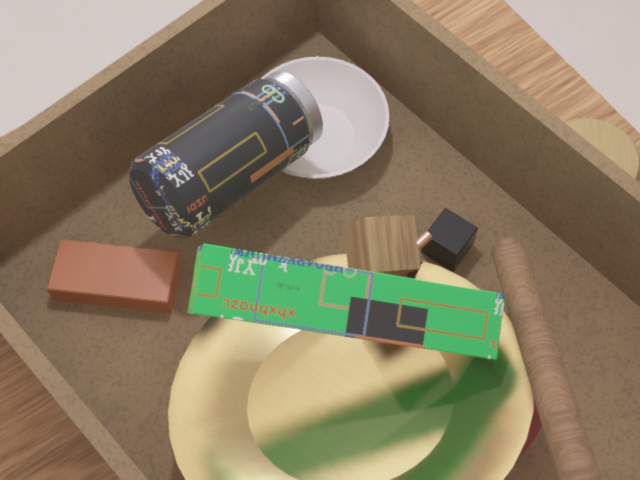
the box at [345, 302] vs the cube at [450, 239] nearer:
box
the block at [115, 275] observed depth (metres):
0.757
larger camera distance point [1, 121] or point [91, 204]:
point [1, 121]
point [324, 159] camera depth (metres):
0.824
point [458, 405] depth (metres):
0.649
measured depth of point [321, 367] (metres):
0.690
distance the box at [345, 302] to point [458, 405] (metres):
0.113
range the cube at [450, 239] to point [91, 204] (metres):
0.305
